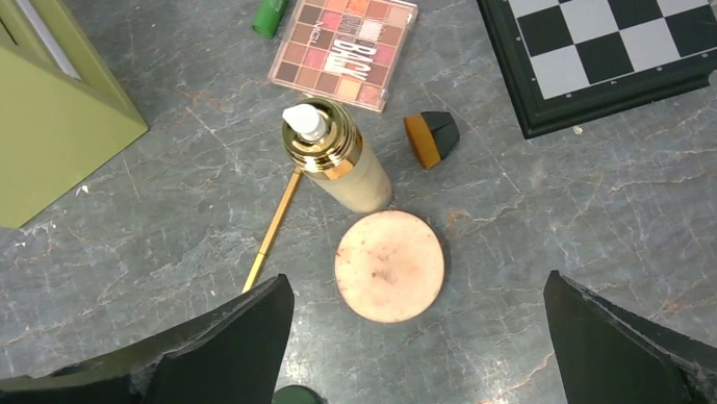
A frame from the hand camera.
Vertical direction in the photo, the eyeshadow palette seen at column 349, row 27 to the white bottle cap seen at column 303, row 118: down.
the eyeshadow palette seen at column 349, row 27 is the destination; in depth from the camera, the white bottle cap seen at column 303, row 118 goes farther
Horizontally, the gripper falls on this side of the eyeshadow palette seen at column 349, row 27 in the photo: right
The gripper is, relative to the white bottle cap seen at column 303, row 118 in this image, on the right.
